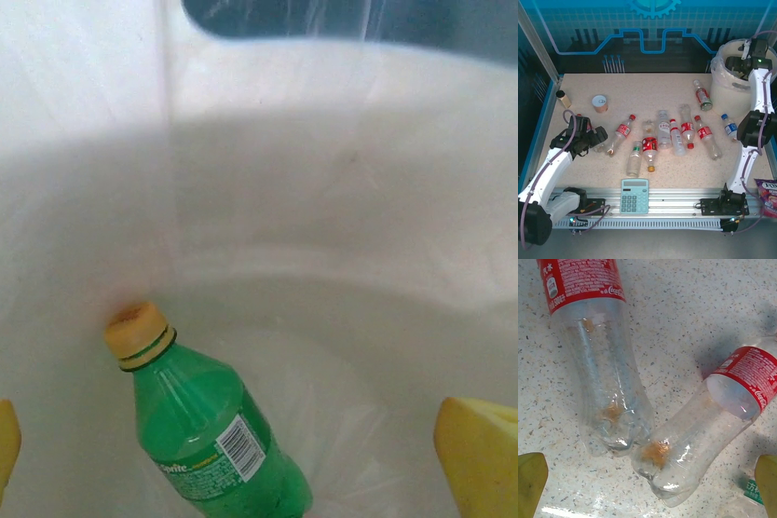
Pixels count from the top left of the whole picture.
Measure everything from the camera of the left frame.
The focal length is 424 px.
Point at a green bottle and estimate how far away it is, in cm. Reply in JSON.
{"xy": [207, 432], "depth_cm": 19.9}
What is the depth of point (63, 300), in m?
0.17
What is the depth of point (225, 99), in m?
0.12
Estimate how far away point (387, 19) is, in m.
0.10
